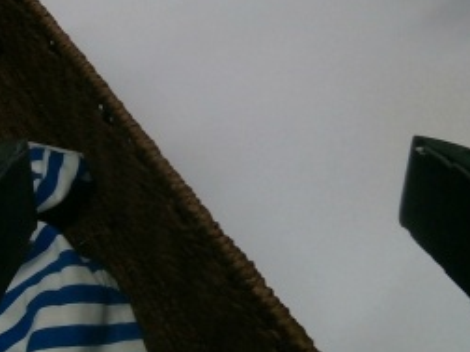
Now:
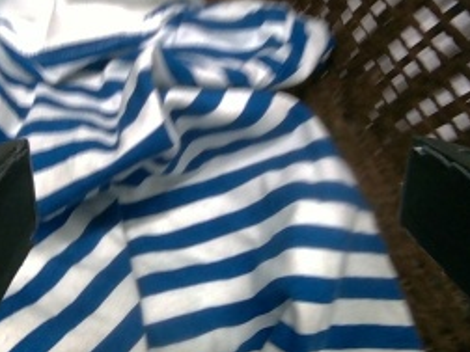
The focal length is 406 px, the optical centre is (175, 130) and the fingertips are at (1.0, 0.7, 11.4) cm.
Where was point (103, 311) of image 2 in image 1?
out of view
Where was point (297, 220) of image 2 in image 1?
[39, 325]
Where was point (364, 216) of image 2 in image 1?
[118, 309]
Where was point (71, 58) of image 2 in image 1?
out of view
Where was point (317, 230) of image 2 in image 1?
[56, 330]
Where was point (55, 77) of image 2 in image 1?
out of view
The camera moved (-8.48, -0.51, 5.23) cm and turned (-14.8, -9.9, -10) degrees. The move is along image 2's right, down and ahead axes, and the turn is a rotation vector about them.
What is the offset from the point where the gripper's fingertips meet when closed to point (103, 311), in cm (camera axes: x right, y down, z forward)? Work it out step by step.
Match in image 1: out of view, so can't triangulate
Estimated depth: about 15.6 cm
Right of the camera = (x - centre x) * depth / focal length = (103 - 175) * 15.6 / 406 = -2.8 cm
Down from the camera = (y - centre y) * depth / focal length = (311 - 130) * 15.6 / 406 = 7.0 cm
Offset = (right, down, depth) - fingertips = (-2.8, 7.0, 15.6) - (1.0, 0.7, 11.4) = (-3.8, 6.3, 4.2) cm
Would closing now pinch that exact spot? no
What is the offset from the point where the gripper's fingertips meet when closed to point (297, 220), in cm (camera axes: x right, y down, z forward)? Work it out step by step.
Match in image 1: (39, 325)
Lens distortion: small
Corrected for the turn = (39, 325) rotated by (14.8, 9.9, 10) degrees = (101, 186)
Parallax in x = 101 - 297 = -196 px
Pixels from centre = 101 - 175 = -74 px
Depth = (focal length * move right - pixels from centre * move ahead) / parallax = (406 * (-8.48) - (-74) * 5.23) / (-196) = (-3442.88 - (-387.02)) / (-196) = -3055.86 / (-196) = 15.6 cm
Right of the camera = (x - centre x) * depth / focal length = (297 - 175) * 15.6 / 406 = 4.7 cm
Down from the camera = (y - centre y) * depth / focal length = (220 - 130) * 15.6 / 406 = 3.5 cm
Offset = (right, down, depth) - fingertips = (4.7, 3.5, 15.6) - (1.0, 0.7, 11.4) = (3.7, 2.8, 4.2) cm
Would closing now pinch that exact spot? no
